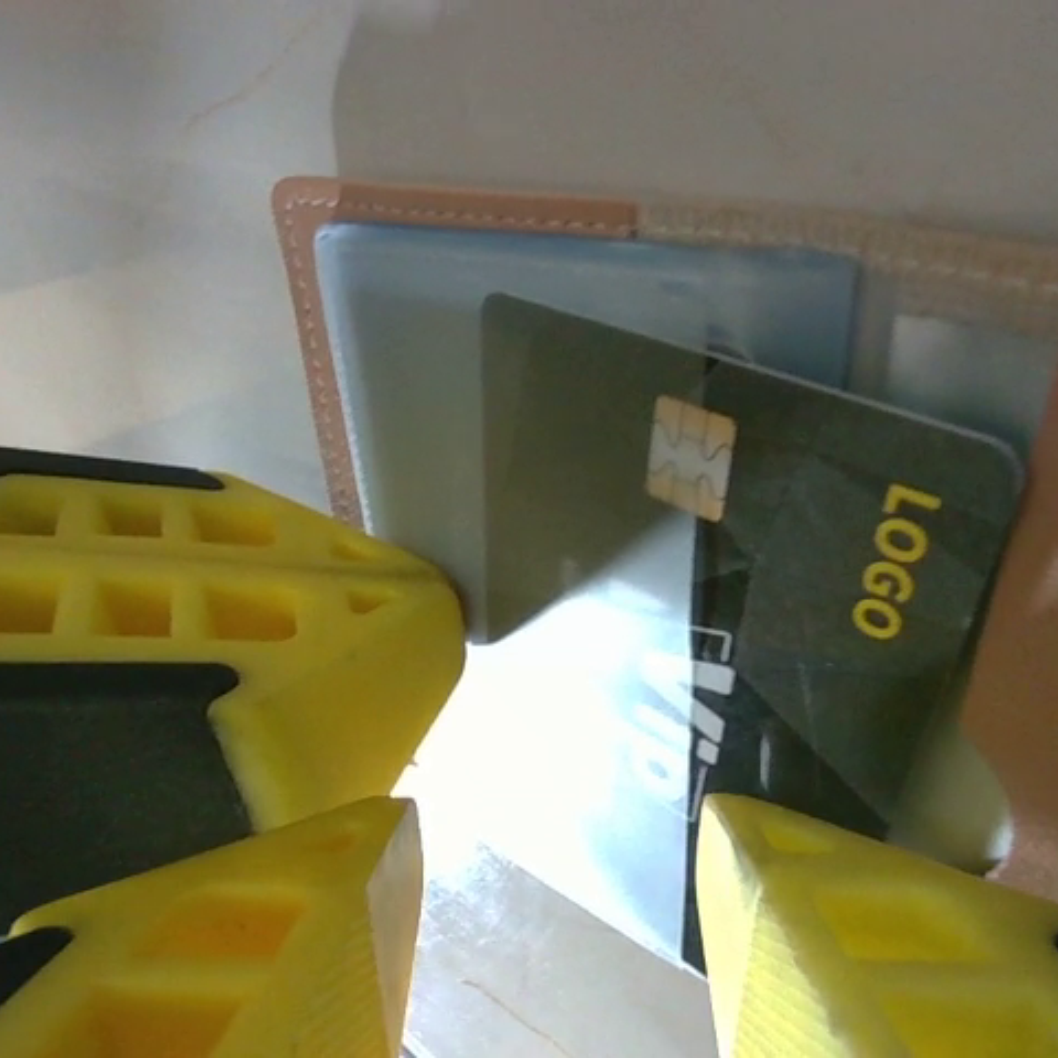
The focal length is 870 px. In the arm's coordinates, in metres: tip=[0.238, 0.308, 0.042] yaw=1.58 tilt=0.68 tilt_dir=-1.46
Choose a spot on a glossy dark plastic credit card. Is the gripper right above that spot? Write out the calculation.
Glossy dark plastic credit card: pixel (840, 552)
Where the gripper would land: (645, 755)
Offset right in the picture ~ 0.018 m
Offset up in the picture ~ 0.036 m
Picture right, in the arm's axes = (cos(yaw), sin(yaw)) = (cos(1.58), sin(1.58)) = (-0.009, 1.000)
Picture up, in the arm's axes = (-sin(yaw), cos(yaw)) = (-1.000, -0.009)
Move = offset right * picture right + offset up * picture up = 0.018 * (-0.009, 1.000) + 0.036 * (-1.000, -0.009) = (-0.036, 0.018) m
Goal = tip + move = (0.238, 0.308) + (-0.036, 0.018) = (0.202, 0.326) m
Distance to move = sqrt((-0.036)**2 + 0.018**2) = 0.040 m
Lined up (within 0.02 m)? 0.040 >= 0.02, so no
